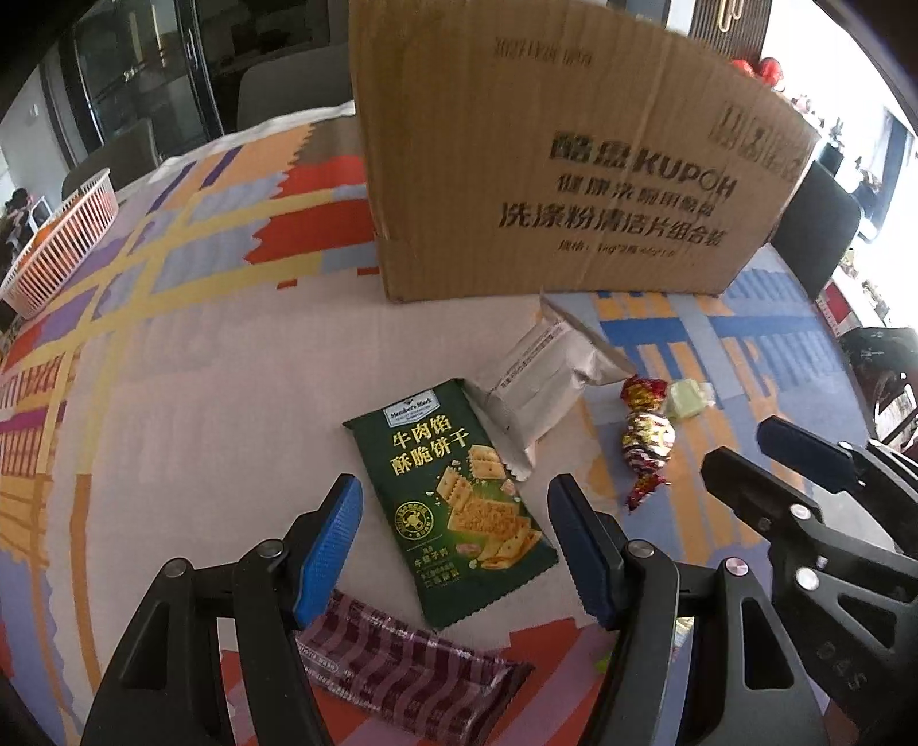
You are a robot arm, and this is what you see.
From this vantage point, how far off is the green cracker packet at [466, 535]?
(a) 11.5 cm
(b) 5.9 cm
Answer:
a
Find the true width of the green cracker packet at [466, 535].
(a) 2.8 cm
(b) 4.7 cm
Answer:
b
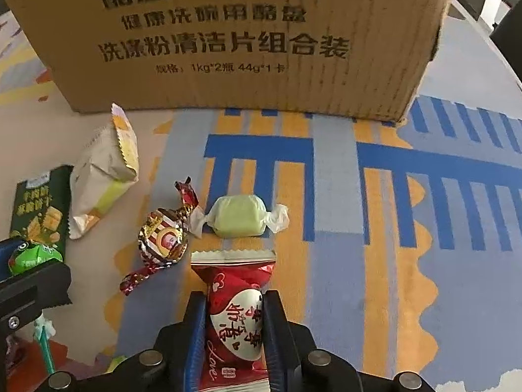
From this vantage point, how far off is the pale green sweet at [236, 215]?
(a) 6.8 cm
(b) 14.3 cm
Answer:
b
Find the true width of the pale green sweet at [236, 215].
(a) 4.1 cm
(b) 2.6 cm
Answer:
b
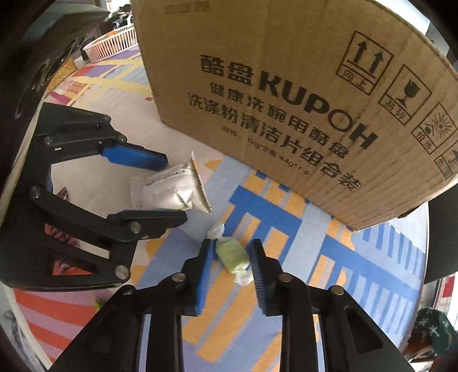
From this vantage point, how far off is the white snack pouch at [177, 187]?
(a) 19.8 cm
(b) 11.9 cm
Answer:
b
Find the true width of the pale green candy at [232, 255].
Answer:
1.8 cm
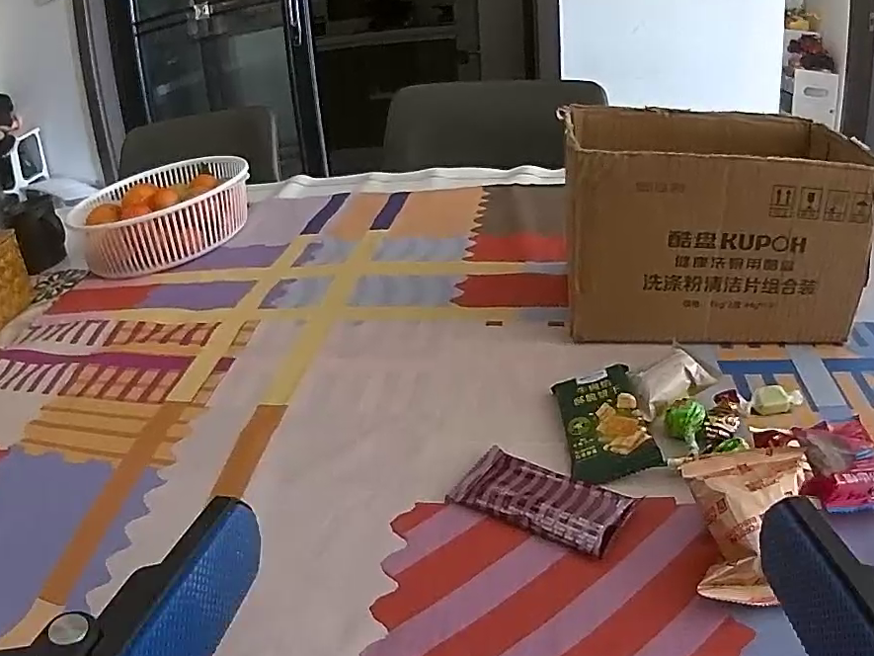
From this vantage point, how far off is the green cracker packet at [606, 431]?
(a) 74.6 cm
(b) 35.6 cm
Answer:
b
